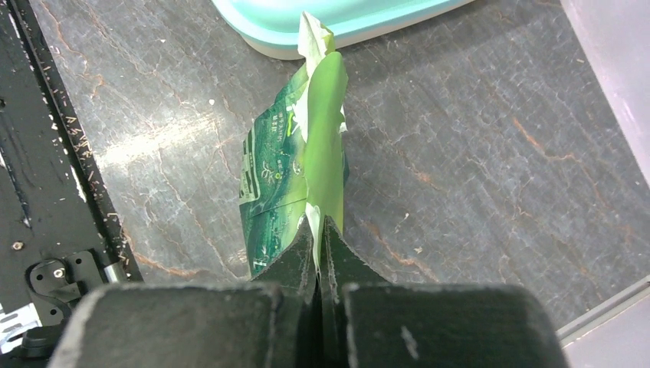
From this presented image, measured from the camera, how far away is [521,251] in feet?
1.497

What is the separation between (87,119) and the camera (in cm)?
38.7

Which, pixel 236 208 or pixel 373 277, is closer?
pixel 373 277

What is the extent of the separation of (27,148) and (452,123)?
527 millimetres

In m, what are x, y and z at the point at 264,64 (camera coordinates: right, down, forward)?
(-0.077, -0.157, 0.428)

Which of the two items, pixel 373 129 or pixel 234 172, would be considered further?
pixel 373 129

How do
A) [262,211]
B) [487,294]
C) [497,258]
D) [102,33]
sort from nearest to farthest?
1. [487,294]
2. [262,211]
3. [102,33]
4. [497,258]

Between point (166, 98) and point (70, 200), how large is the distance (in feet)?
0.526

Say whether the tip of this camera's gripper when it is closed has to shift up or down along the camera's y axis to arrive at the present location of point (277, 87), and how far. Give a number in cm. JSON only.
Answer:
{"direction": "up", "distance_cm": 14.4}

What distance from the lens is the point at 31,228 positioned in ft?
1.190

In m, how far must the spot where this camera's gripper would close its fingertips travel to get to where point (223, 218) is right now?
0.277

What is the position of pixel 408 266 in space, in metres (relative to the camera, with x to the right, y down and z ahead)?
(0.111, 0.106, 0.428)

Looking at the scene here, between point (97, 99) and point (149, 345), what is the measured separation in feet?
1.499

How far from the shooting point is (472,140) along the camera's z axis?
1.518 feet

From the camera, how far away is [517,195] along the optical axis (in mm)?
465

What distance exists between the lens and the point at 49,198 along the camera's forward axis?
0.371 meters

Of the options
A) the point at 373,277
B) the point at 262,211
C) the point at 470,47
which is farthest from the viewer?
the point at 470,47

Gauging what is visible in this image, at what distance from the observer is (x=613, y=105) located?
0.506 m

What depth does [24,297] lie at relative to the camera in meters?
0.353

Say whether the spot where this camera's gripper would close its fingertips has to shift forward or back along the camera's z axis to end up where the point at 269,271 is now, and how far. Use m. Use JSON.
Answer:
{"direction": "back", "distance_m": 0.062}

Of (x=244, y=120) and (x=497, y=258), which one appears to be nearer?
(x=244, y=120)

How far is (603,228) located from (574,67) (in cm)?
24.6

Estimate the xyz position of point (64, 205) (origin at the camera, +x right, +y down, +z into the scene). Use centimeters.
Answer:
(-29.6, 2.4, 37.2)

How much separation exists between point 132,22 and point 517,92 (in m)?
0.533

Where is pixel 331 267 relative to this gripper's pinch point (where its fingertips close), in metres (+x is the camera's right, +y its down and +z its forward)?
(0.004, 0.005, -0.060)

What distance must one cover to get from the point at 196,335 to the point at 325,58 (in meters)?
0.127

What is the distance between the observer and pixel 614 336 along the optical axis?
1.519ft
